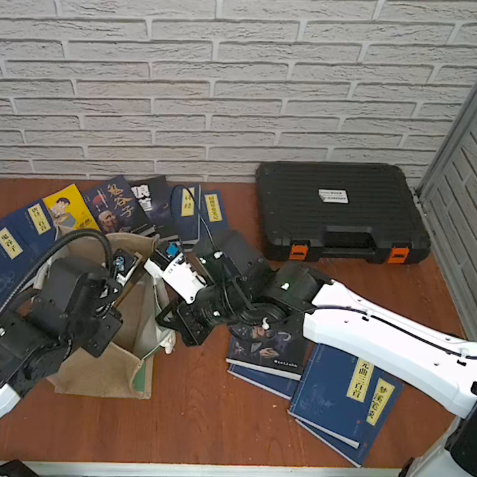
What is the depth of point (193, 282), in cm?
67.5
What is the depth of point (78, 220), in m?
1.12
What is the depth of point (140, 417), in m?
0.86
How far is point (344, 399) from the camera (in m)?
0.86
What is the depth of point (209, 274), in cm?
61.4
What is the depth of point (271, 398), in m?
0.89
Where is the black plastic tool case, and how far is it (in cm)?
(329, 210), 110.1 cm
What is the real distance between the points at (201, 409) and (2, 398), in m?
0.50
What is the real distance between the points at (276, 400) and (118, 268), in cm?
45.9
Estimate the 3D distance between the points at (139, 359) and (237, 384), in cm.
29.1
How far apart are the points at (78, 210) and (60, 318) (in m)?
0.66
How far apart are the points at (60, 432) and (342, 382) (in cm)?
52.9
